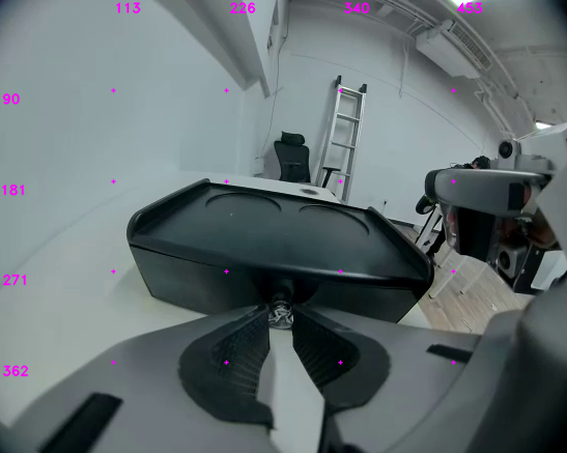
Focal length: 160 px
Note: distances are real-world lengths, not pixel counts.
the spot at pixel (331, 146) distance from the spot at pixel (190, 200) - 2.325 m.
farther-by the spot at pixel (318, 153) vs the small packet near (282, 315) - 1.993 m.
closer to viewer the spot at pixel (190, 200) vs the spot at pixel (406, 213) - The spot at pixel (190, 200).
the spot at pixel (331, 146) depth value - 2.043 m.
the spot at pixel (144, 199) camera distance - 0.291 m.
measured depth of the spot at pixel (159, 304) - 0.113 m.
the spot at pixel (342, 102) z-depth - 1.749 m.
